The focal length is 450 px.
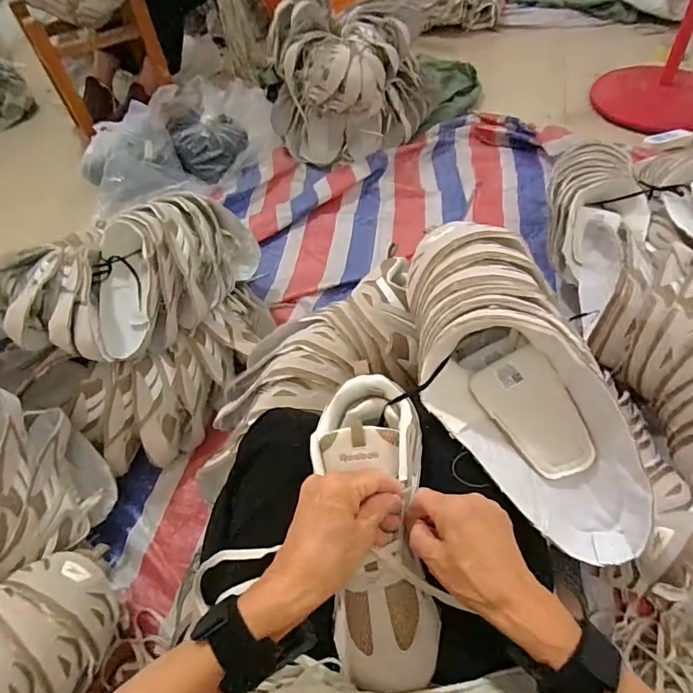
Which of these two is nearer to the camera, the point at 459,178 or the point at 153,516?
the point at 153,516

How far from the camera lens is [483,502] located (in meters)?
0.341

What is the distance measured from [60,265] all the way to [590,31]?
1823 mm

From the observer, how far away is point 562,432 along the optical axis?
1.494ft

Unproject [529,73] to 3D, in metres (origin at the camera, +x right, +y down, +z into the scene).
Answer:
(0.595, -0.890, 1.456)

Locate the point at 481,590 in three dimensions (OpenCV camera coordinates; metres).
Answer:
(0.091, 0.164, 0.304)

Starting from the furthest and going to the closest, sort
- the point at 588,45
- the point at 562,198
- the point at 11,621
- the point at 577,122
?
1. the point at 588,45
2. the point at 577,122
3. the point at 562,198
4. the point at 11,621

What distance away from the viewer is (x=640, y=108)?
4.087ft

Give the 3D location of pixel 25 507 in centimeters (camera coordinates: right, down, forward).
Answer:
(-43.2, 21.6, 62.1)

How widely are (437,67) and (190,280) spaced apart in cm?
115.8

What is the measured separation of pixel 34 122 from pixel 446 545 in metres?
2.028

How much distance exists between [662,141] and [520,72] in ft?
1.763

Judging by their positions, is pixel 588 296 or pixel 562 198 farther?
pixel 562 198

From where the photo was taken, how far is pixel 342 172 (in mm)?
1204

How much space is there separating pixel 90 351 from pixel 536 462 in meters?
0.634

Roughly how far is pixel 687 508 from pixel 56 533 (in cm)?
80.6

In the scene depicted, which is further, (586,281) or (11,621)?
(586,281)

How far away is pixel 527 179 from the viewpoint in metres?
1.182

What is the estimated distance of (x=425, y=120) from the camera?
1.299 m

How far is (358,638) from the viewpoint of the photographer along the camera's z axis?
0.361 m

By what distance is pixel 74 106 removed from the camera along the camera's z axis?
127.2 centimetres

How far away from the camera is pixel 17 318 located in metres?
0.683

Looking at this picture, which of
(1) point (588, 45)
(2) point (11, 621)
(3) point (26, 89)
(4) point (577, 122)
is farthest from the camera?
(3) point (26, 89)
